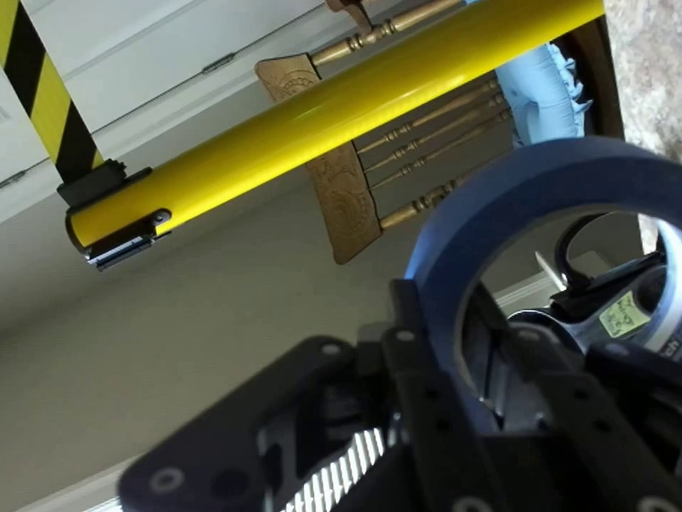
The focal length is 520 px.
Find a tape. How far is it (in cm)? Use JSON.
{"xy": [43, 102], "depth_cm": 51.6}
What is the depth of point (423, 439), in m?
0.084
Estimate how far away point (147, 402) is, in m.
1.417
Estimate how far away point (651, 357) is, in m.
0.117
